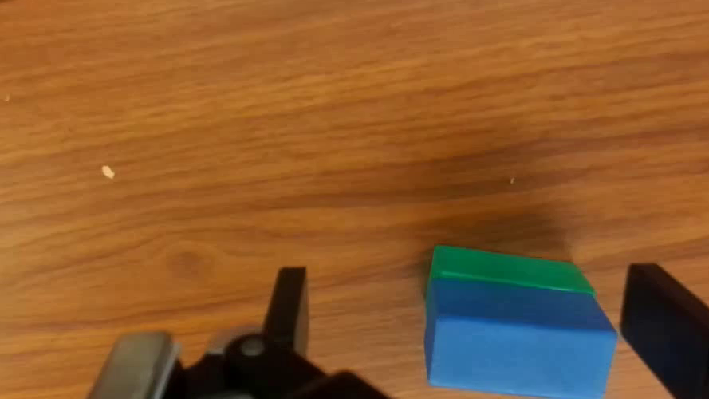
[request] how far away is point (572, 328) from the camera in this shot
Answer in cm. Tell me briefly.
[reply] It's roughly 20 cm from the lens.
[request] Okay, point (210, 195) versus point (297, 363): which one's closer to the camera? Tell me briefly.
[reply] Pretty sure it's point (297, 363).
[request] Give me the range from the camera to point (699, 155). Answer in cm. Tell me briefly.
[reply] Approximately 23 cm.
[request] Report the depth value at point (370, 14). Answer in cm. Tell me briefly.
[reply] It's about 23 cm away.
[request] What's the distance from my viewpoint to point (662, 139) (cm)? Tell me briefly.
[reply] Depth: 23 cm.
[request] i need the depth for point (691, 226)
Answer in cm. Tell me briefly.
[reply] 24 cm, roughly.
